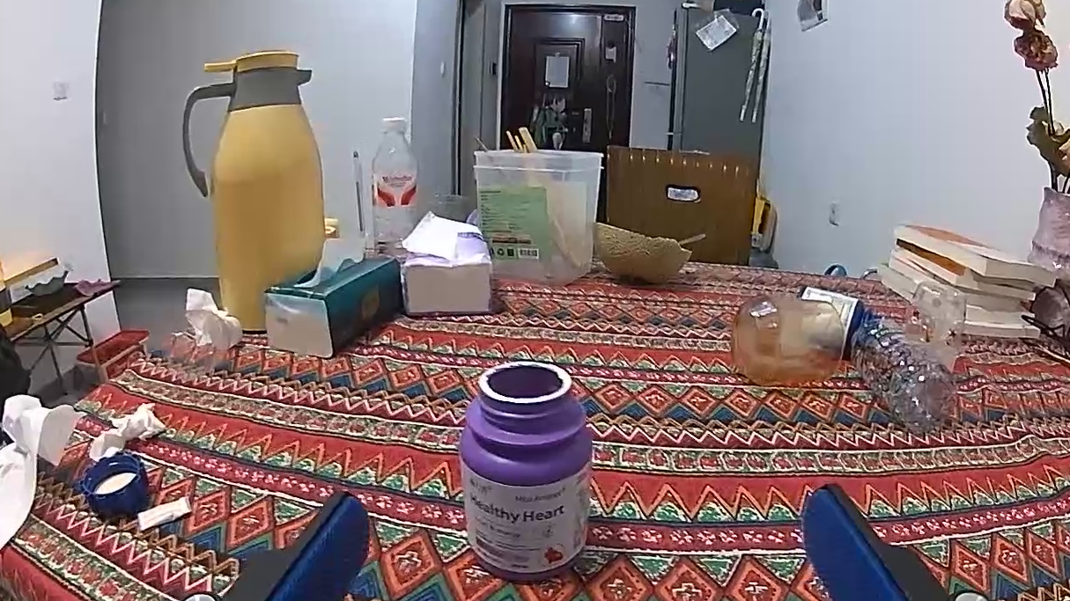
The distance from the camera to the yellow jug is 47.7 cm.
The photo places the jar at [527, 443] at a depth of 22.3 cm.
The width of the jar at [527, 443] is 5.8 cm.
